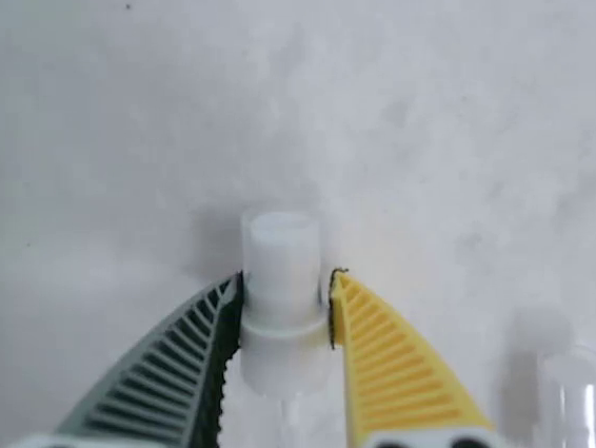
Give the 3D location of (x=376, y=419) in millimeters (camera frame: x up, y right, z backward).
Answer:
(-33, 13, -83)

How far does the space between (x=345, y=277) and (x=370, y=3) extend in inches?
2.68

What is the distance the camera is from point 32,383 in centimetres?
14.7

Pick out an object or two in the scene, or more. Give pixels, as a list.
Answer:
- clear open bottle [578,395]

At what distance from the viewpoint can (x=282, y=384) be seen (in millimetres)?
115

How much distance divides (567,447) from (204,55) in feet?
0.518

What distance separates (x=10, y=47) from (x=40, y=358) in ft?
0.291

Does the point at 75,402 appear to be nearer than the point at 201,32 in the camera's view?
No

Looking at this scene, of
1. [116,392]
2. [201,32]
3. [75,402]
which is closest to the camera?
[116,392]

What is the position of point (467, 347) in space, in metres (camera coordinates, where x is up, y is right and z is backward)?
(-0.036, 0.049, -0.139)

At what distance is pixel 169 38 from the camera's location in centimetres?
11.3

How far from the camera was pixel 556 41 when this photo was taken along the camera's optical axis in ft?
0.368

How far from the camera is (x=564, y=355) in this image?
0.458 ft

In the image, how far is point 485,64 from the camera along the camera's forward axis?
0.374ft

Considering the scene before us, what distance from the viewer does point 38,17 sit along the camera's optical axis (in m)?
0.113

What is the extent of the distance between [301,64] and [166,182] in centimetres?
4.6

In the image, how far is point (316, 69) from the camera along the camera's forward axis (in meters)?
0.115
